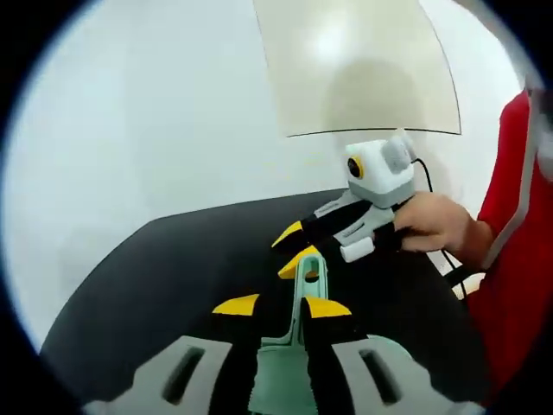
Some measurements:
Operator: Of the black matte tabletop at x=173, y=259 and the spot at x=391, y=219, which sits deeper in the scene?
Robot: black matte tabletop at x=173, y=259
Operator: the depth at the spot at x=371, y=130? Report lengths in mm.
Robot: 394
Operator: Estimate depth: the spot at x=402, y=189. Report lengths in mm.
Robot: 153
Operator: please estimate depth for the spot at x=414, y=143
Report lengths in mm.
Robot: 389
